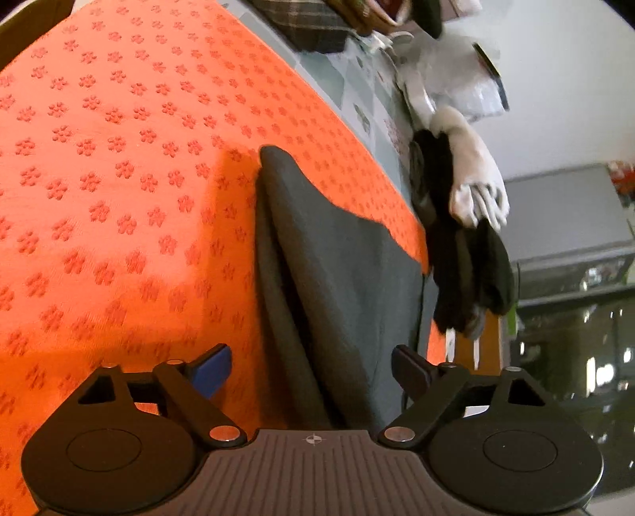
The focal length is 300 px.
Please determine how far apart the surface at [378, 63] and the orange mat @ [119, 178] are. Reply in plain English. The surface at [378, 63] and the orange mat @ [119, 178] sit about 76.2 cm from each other.
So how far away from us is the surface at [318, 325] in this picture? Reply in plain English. Along the camera's viewing axis, the surface at [318, 325] is 18.0 cm out.
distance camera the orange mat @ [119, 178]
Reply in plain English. Along the camera's viewing axis, the orange mat @ [119, 178] is 13.1 cm out.
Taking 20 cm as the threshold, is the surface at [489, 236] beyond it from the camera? Yep
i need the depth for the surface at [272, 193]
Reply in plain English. The scene depth at the surface at [272, 193] is 19.3 cm.
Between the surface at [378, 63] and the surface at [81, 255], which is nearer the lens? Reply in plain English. Of the surface at [378, 63] and the surface at [81, 255], the one nearer the lens is the surface at [81, 255].
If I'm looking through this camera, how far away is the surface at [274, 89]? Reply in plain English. The distance from the camera to the surface at [274, 89] is 25.2 cm.
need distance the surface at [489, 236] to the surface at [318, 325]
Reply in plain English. The Euclidean distance from the surface at [489, 236] to the surface at [318, 325] measures 45.3 cm.
